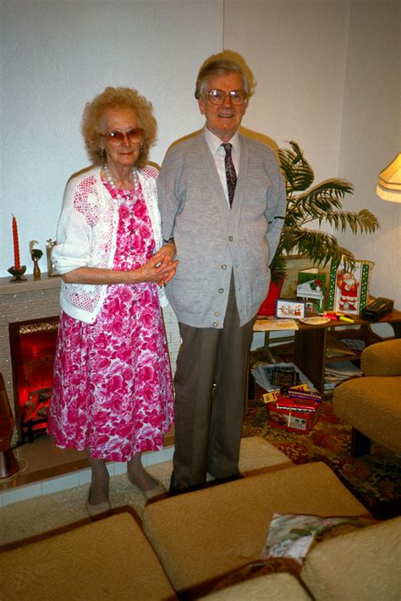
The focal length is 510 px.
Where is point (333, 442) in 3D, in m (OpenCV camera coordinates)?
(0.69, 0.74, 2.64)

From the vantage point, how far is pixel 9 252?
7.49 feet

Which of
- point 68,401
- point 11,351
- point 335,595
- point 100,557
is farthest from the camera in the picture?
point 11,351

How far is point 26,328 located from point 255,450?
49.6 inches

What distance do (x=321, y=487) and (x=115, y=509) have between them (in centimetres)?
94

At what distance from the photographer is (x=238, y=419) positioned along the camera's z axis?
84.7 inches

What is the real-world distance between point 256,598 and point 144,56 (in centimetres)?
218

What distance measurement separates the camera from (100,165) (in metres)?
1.82

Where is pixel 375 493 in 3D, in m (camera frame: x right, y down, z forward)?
(0.76, 0.85, 2.22)

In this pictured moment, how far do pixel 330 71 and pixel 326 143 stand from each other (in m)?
0.49

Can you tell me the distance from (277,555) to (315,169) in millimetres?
3174

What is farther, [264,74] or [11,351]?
[264,74]

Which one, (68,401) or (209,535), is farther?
(68,401)

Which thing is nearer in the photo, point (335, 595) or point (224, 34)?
point (335, 595)

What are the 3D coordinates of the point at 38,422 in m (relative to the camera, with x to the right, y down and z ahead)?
(-0.76, 0.57, 2.37)

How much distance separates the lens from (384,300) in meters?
3.17

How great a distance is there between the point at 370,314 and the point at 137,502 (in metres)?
1.73

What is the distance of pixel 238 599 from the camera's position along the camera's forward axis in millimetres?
854

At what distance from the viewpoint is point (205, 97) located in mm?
1830

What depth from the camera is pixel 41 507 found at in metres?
2.11

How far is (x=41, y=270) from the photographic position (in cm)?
239

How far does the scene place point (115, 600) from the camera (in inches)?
46.4

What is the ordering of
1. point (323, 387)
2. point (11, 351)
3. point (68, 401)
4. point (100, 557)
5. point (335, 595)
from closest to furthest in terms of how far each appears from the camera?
point (335, 595) < point (100, 557) < point (68, 401) < point (11, 351) < point (323, 387)
